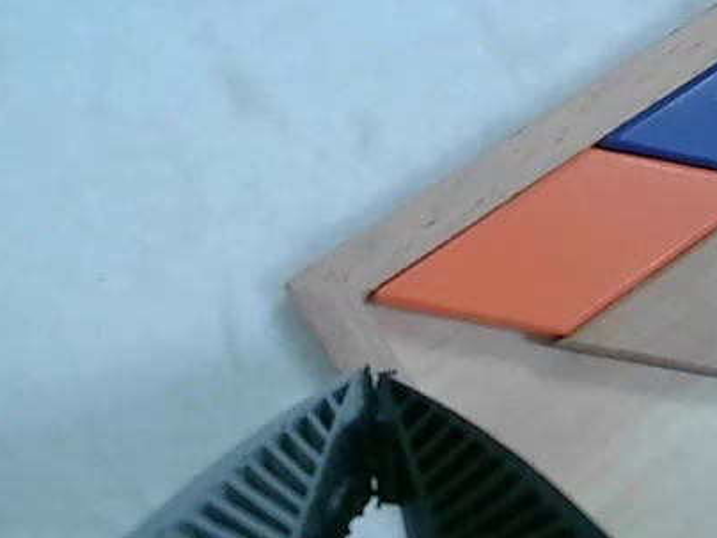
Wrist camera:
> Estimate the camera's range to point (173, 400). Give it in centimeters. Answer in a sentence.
Point (173, 400) appears at a camera distance of 14.6 centimeters.
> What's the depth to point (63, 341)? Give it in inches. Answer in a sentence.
Point (63, 341) has a depth from the camera of 5.8 inches.
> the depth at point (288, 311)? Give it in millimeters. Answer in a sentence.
From the lens, point (288, 311) is about 148 millimeters away.
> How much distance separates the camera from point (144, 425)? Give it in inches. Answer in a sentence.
The camera is separated from point (144, 425) by 5.7 inches.
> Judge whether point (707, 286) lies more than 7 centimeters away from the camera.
yes
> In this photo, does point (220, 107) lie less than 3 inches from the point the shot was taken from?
no
